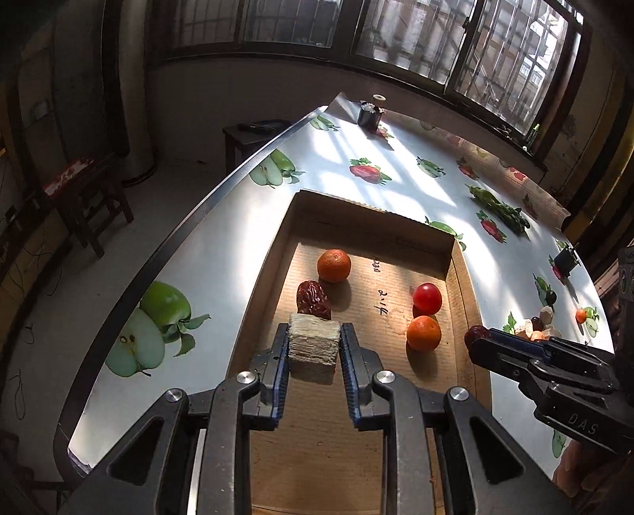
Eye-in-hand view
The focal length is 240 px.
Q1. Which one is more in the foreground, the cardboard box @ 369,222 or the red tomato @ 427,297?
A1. the red tomato

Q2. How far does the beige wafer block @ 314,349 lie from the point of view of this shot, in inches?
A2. 3.8 in

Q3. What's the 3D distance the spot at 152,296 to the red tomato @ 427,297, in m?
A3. 0.242 m

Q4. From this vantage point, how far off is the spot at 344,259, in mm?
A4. 216 mm

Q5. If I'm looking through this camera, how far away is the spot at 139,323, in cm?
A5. 15.0 cm

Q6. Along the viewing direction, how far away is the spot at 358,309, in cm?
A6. 21.6 cm

